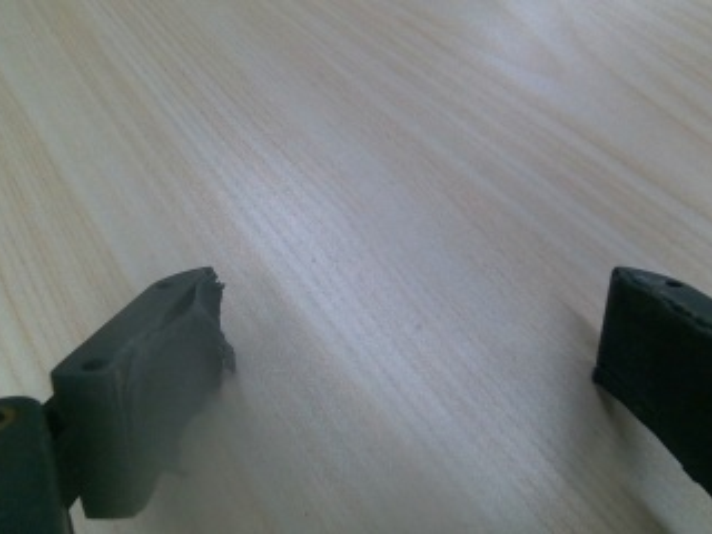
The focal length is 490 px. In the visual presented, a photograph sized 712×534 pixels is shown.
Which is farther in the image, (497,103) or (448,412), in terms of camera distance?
(497,103)

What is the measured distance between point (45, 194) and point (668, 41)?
0.623 ft

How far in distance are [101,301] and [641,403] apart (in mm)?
112

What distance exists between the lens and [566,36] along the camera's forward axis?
6.01 inches

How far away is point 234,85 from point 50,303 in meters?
0.079

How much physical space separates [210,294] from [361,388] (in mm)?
36

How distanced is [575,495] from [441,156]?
85 millimetres

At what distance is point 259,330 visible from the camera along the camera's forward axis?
0.108m

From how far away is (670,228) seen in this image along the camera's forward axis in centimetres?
11.8

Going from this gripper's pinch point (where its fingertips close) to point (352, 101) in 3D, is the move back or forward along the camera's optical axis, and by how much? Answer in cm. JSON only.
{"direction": "forward", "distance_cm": 2.9}

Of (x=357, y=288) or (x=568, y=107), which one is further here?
(x=568, y=107)

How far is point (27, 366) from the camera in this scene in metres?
0.105

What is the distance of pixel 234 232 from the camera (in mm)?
121

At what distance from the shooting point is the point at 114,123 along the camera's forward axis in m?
0.139

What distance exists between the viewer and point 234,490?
3.65 inches

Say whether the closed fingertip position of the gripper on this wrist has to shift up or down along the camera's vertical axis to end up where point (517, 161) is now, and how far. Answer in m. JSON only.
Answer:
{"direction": "up", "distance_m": 0.035}

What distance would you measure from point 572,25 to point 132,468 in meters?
0.172

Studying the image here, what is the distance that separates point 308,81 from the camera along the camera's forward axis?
14.5 centimetres

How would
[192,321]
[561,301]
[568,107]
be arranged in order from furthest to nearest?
[568,107], [561,301], [192,321]

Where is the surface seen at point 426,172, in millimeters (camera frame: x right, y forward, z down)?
(19, 128, -25)

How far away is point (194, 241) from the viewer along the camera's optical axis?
0.393ft

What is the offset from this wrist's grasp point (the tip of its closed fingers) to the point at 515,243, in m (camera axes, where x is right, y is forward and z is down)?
(0.027, 0.005, -0.012)

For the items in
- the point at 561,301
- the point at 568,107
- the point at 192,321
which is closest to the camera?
the point at 192,321

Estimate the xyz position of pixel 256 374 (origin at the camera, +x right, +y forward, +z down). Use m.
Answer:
(-0.021, 0.103, 0.023)

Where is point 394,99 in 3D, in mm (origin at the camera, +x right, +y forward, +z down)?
(12, 141, -49)

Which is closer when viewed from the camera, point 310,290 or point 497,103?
point 310,290

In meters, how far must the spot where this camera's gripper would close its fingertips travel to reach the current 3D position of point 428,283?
0.006
